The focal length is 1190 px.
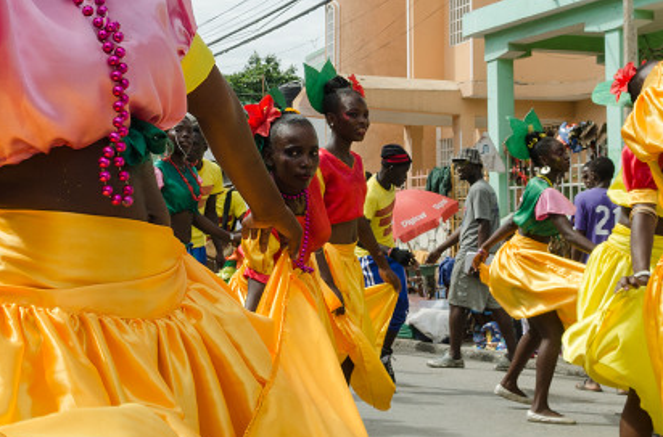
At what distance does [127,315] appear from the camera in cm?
185

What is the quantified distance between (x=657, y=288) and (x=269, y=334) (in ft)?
7.17

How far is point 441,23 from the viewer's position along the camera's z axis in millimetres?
32222

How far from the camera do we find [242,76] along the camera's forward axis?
47.1 meters

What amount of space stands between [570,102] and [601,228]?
17.8 metres

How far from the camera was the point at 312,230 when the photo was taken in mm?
4795

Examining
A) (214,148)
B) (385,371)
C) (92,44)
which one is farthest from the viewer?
(385,371)

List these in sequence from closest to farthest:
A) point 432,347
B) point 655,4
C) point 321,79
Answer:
point 321,79 < point 432,347 < point 655,4

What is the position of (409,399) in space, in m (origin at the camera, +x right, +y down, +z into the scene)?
(0.56, 1.32, 9.03)

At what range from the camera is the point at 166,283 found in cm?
194

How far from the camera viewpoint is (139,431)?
4.92 feet

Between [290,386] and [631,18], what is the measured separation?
38.4 ft

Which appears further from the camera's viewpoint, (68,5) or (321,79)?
(321,79)

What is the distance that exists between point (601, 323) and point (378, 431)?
6.05ft

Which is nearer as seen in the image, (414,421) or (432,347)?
(414,421)

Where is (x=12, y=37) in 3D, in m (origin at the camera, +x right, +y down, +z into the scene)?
(-0.48, -0.27, 1.75)

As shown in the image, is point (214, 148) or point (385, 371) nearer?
point (214, 148)

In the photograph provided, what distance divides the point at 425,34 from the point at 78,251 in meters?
31.1

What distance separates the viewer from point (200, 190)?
30.2 ft

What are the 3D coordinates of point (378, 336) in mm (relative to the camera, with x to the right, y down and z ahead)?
(283, 717, 7442)

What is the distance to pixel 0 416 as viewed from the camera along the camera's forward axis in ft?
5.16

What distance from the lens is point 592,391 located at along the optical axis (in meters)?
10.2

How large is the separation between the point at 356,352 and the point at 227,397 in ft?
12.3
